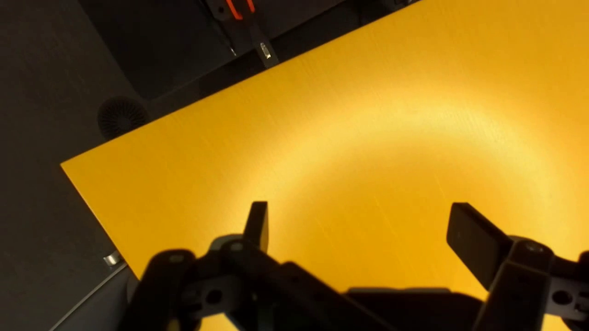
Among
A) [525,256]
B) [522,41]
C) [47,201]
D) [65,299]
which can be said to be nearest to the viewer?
[525,256]

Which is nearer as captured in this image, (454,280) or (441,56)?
(441,56)

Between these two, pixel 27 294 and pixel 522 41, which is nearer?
pixel 522 41

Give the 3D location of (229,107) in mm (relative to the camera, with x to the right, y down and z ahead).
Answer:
(-103, -93, 523)

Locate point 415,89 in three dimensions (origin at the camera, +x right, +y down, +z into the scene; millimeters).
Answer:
(186, -121, 524)

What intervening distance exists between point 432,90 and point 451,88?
3.0 centimetres

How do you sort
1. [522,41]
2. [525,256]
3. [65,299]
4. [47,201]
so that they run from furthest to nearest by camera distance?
[65,299] → [47,201] → [522,41] → [525,256]

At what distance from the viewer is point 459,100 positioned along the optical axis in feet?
1.744

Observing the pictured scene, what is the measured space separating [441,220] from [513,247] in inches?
20.25

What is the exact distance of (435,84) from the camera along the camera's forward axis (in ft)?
1.716

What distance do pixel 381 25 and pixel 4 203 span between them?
1.670 meters

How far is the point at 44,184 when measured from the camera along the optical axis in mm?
1402

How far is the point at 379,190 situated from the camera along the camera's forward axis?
0.573 meters

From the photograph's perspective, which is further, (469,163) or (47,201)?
(47,201)

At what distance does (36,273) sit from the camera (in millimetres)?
1514

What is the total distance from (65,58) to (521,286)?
5.156 feet

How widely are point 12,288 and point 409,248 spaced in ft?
5.895

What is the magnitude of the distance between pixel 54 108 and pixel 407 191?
138.5 cm

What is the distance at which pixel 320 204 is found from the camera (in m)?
0.578

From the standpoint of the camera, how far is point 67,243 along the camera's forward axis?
4.856ft

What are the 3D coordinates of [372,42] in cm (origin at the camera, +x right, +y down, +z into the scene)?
(11.3, -18.6, 50.2)

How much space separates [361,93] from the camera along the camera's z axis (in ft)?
1.716

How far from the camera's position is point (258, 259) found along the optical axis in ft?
0.352
